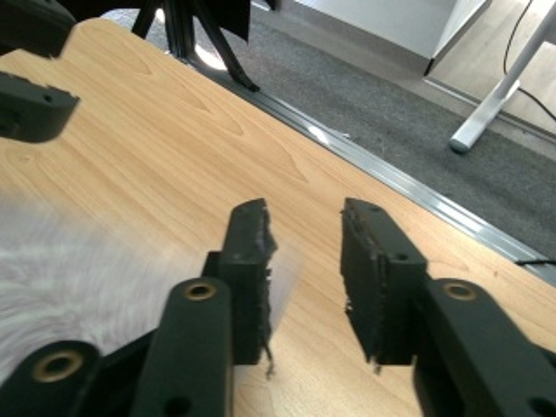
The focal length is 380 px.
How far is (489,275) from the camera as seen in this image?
0.312m

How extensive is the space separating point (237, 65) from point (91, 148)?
1088mm

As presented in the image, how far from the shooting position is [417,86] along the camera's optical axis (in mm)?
1465

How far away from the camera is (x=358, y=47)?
1.580 metres

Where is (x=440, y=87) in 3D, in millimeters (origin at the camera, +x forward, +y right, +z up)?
(1463, 627, 467)

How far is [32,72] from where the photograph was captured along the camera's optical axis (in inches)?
16.45

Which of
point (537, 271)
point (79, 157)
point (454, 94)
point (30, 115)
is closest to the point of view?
point (30, 115)

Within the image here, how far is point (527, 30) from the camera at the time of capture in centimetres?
172.6

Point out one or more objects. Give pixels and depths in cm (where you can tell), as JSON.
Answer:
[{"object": "blurred cloth", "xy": [9, 287]}, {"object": "metal floor rail", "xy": [426, 197], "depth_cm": 116.2}]

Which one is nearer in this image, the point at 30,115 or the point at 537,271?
the point at 30,115

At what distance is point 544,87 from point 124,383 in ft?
6.225

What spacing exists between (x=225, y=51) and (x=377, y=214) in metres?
1.373

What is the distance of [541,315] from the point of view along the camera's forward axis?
29.5cm

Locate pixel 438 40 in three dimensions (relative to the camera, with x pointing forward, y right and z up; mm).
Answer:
(1385, 588, 615)

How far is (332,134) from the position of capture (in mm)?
1280

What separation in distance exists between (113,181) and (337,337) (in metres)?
0.234

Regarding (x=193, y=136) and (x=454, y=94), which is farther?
(x=454, y=94)

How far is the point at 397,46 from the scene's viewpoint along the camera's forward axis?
1.480 m
